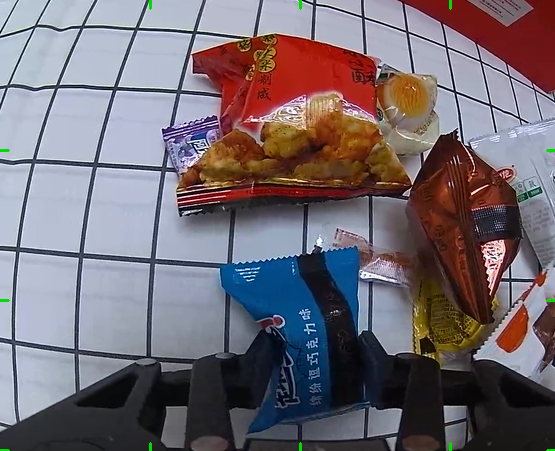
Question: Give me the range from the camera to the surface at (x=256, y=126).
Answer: That's 0.135 m.

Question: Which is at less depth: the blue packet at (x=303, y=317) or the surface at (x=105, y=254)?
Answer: It's the blue packet at (x=303, y=317).

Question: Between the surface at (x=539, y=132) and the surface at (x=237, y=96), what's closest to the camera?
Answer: Looks like the surface at (x=237, y=96).

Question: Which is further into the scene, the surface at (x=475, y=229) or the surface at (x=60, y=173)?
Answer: The surface at (x=60, y=173) lies farther out.

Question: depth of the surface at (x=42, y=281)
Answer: Looks like 0.152 m.

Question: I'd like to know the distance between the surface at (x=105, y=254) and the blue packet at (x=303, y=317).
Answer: About 0.101 m apart.

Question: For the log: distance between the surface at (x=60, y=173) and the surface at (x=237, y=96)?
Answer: Somewhere around 0.101 m.

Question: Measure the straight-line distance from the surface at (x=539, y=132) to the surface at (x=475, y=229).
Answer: I get 0.136 m.

